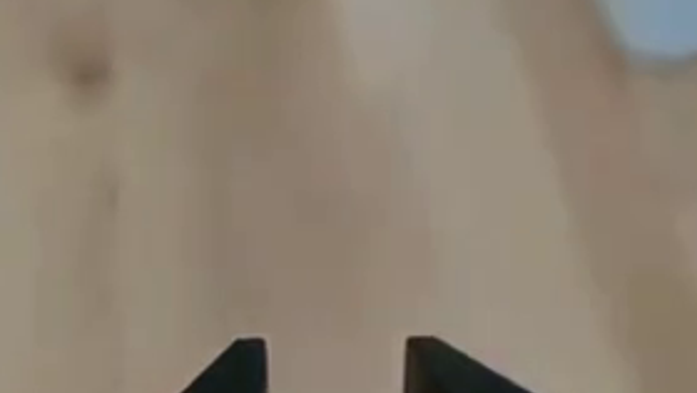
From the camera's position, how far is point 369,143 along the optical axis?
1.493 feet

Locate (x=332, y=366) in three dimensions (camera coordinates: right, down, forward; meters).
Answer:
(-0.009, 0.083, 0.390)

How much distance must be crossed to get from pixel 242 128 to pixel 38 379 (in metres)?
0.179

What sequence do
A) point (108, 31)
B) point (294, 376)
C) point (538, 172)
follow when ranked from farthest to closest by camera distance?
point (108, 31), point (538, 172), point (294, 376)

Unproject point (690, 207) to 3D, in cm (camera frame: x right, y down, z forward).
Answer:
(16.9, 0.6, 42.1)

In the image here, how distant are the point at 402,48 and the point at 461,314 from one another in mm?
171

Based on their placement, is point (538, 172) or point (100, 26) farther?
point (100, 26)

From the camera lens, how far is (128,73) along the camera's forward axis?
49.4 cm

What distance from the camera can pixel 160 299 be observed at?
0.414m

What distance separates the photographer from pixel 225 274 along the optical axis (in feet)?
1.375

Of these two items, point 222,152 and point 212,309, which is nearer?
point 212,309

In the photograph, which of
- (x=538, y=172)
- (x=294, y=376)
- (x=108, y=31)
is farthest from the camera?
(x=108, y=31)

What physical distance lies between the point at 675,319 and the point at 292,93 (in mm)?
236

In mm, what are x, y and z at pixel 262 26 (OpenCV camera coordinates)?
(-55, -105, 505)

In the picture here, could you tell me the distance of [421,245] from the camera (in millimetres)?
420

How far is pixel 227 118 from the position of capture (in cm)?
47.1

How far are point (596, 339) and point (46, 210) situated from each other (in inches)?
11.79

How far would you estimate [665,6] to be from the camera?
0.430 meters

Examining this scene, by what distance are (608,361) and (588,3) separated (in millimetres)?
219

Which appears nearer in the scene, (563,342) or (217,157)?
(563,342)

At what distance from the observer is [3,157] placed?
0.469m

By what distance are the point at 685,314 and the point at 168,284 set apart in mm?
254

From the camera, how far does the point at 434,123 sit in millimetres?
459
